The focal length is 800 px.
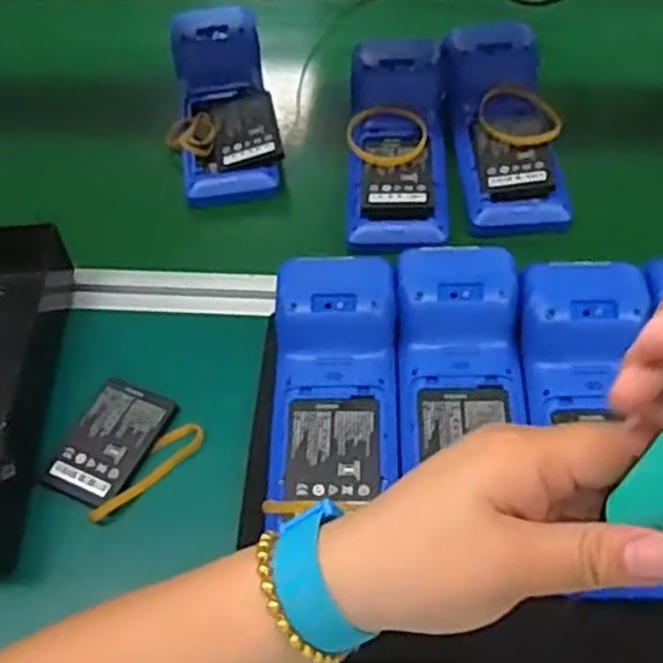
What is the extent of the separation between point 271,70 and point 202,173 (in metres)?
0.22

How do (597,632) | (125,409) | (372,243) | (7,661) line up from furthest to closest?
(372,243), (125,409), (597,632), (7,661)

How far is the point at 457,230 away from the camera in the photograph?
663mm

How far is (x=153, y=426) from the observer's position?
1.763ft

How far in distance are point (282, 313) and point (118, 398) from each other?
0.432 feet

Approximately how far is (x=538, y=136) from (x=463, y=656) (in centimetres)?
41.8

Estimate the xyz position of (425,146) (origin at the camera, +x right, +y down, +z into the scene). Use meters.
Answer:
(0.079, -0.155, 0.689)

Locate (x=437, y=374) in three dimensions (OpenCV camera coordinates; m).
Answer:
(0.069, 0.029, 0.526)

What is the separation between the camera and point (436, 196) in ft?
2.12

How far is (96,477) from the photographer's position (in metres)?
0.52

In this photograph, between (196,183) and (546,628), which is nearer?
(546,628)

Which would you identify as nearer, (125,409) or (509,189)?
(125,409)

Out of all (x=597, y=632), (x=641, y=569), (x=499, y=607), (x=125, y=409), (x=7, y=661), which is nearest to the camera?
(x=641, y=569)

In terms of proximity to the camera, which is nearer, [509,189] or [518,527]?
[518,527]

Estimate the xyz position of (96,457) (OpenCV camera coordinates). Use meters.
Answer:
(-0.157, 0.085, 0.527)

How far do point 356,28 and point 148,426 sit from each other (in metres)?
0.53

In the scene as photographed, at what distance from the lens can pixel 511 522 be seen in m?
0.27

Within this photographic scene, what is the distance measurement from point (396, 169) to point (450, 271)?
0.539 ft

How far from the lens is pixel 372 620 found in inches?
11.48

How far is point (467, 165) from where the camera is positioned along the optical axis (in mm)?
679

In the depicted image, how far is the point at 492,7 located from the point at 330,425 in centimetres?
54.3

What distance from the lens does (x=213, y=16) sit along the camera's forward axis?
78.0 cm

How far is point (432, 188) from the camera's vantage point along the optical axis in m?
0.65
